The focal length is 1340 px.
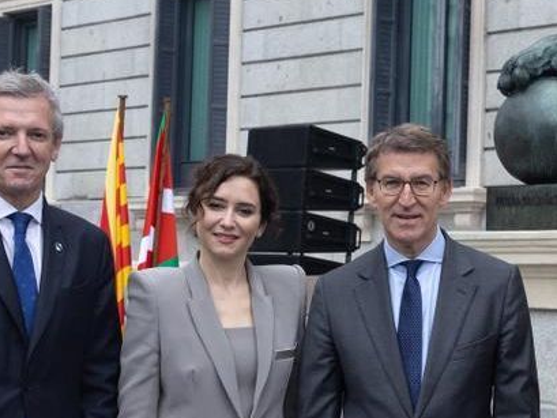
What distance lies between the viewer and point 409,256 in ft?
13.3

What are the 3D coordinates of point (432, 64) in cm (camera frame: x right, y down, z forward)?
(196, -184, 1698)

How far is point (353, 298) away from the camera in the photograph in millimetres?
3969

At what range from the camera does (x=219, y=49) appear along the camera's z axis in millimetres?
19718

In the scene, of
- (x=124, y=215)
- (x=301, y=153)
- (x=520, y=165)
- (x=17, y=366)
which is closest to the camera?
(x=17, y=366)

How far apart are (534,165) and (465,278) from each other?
125 inches

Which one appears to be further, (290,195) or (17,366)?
(290,195)

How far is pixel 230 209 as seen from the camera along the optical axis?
394 centimetres

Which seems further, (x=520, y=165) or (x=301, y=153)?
(x=301, y=153)

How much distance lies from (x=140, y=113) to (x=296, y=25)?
11.4 feet

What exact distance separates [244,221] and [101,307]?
1.83 feet

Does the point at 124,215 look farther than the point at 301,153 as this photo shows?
Yes

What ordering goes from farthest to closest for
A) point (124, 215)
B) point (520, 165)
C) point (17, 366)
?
point (124, 215), point (520, 165), point (17, 366)

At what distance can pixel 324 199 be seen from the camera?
9138 mm

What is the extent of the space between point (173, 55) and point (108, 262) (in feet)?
54.5

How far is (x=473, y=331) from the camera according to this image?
12.8ft

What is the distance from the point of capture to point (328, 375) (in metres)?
3.93

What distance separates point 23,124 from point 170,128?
1649 cm

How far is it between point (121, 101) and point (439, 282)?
8.92 metres

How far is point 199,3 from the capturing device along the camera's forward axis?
20625mm

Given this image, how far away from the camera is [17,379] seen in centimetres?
394

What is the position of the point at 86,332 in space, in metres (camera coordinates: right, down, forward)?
(-0.58, 0.38, 4.10)

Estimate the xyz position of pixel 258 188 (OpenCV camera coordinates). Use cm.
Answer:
(-6, -6, 398)
